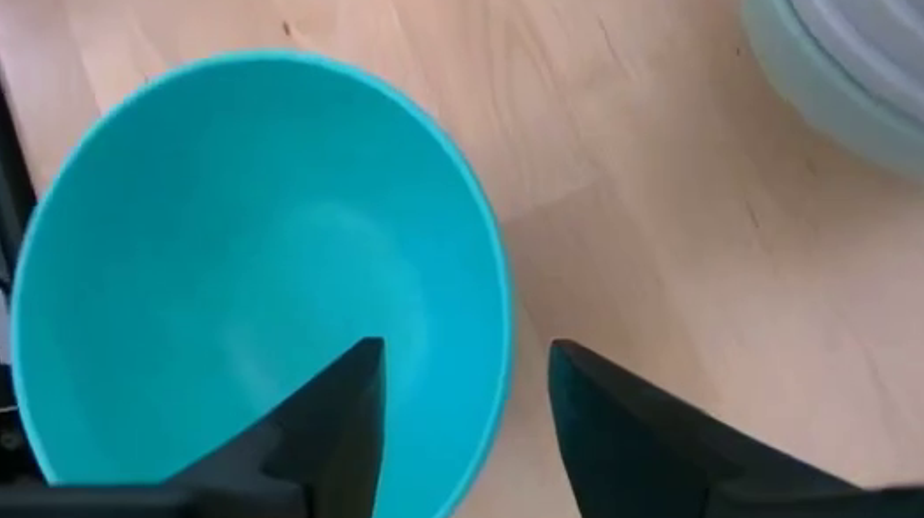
To place the bright turquoise smooth bowl at (263, 228) at the teal bowl at (898, 143), would a person move it down or up in the picture? -> up
In the camera image, which side of the bright turquoise smooth bowl at (263, 228) is the hand on: right or left? -> right
Is the teal bowl at (898, 143) currently positioned right of the claw? Write 1 for yes and 0 for no. -> 1
If the teal bowl at (898, 143) stays put, does the bright turquoise smooth bowl at (263, 228) need a nudge closer to the camera or farther from the camera to meet it? -> closer
